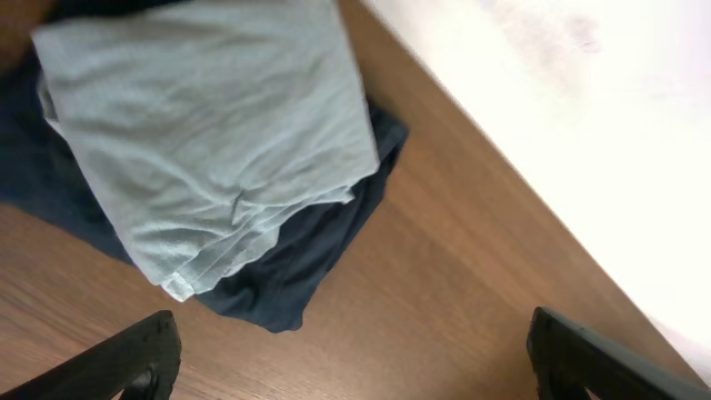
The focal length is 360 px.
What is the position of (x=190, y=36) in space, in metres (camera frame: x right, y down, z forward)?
(-0.102, -0.101, 0.220)

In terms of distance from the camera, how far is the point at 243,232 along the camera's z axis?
0.244 metres

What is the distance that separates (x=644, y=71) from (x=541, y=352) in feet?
0.955

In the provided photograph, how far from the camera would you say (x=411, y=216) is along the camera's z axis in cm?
42.3

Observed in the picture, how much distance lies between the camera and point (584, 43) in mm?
284

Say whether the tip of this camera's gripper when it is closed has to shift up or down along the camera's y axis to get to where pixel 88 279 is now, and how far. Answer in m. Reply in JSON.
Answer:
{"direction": "down", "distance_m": 0.030}

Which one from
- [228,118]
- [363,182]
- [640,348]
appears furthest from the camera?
[640,348]

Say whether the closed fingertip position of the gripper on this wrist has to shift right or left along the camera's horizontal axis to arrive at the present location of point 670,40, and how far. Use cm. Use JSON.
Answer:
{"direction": "right", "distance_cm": 21.8}

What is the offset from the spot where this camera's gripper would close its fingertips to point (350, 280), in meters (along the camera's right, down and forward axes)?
(-0.007, 0.053, 0.297)

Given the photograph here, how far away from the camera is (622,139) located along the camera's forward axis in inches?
13.42

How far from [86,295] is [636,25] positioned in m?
0.465

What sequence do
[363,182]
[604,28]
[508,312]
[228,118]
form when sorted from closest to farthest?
[228,118], [604,28], [363,182], [508,312]

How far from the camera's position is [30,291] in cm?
27.6

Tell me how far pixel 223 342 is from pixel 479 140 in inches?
14.69

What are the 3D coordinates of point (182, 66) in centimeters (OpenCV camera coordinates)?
(-10.8, -8.4, 22.2)

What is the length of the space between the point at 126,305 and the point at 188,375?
85 mm

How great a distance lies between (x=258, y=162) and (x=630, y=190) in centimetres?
39.6

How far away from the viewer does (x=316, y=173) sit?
10.92 inches

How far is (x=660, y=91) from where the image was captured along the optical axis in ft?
0.923

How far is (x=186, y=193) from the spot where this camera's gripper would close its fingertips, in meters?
0.166

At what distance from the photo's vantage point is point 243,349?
0.347 meters

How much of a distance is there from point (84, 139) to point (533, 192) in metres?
0.507

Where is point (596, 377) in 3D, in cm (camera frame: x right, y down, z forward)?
(4.7, 3.4, 7.0)

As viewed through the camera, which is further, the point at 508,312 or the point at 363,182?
the point at 508,312

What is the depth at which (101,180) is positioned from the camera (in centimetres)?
20.5

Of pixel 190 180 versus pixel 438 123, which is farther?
pixel 438 123
